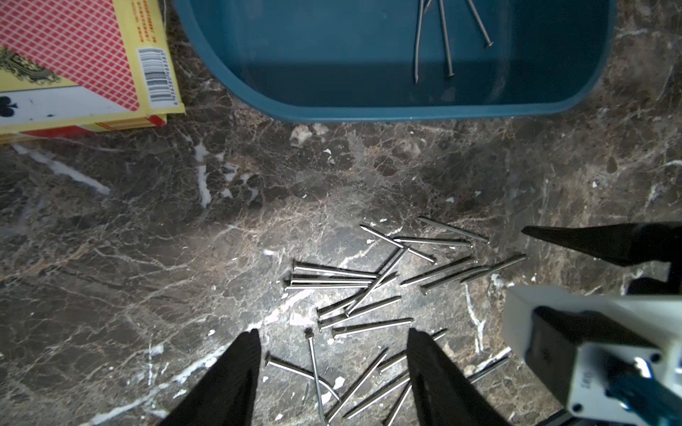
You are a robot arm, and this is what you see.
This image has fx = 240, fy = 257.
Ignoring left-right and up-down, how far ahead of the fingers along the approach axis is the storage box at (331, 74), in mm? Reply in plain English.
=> The remaining forward travel before the fingers are even with the storage box at (331, 74) is 128 mm.
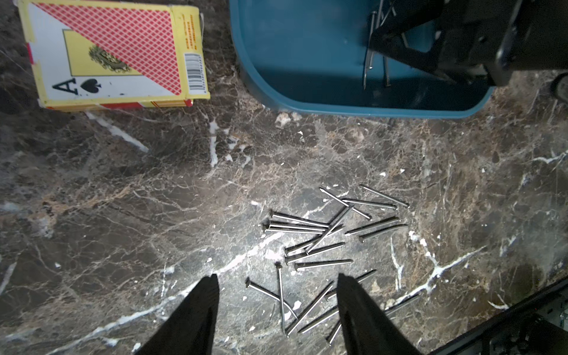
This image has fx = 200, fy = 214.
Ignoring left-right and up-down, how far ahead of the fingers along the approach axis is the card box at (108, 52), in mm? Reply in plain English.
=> The remaining forward travel before the fingers are even with the card box at (108, 52) is 99 mm.
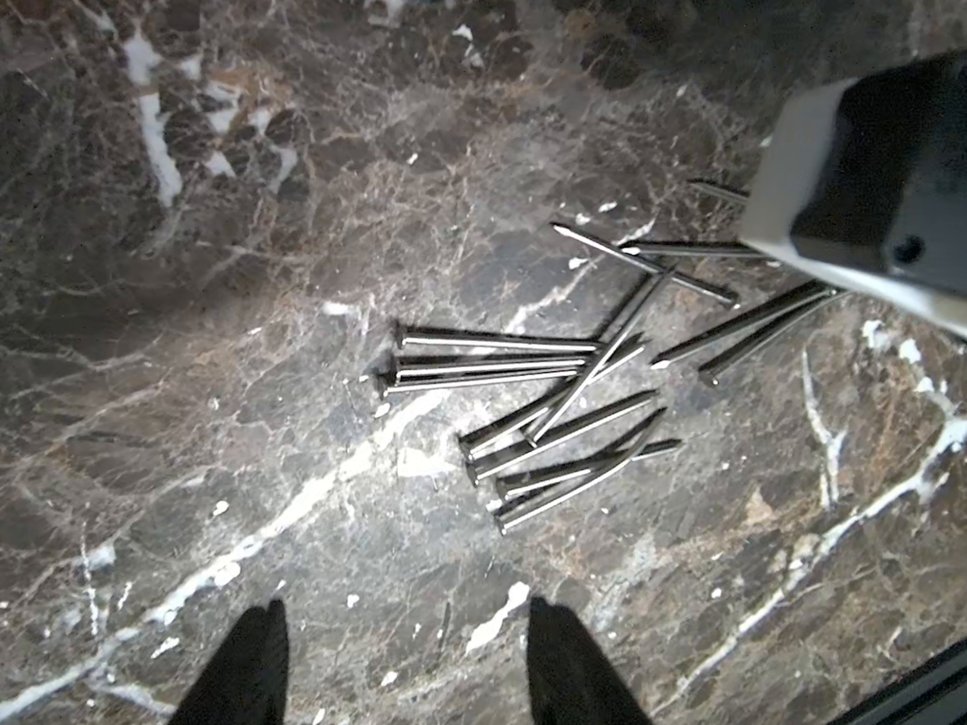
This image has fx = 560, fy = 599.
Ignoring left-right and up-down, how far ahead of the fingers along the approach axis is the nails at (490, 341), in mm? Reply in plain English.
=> The remaining forward travel before the fingers are even with the nails at (490, 341) is 91 mm.
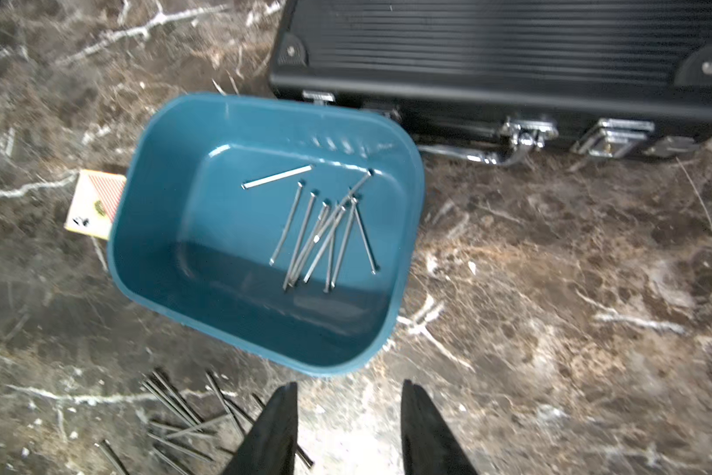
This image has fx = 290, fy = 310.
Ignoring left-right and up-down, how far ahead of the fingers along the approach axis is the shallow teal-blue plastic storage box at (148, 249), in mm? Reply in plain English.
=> The remaining forward travel before the fingers are even with the shallow teal-blue plastic storage box at (148, 249) is 167 mm.
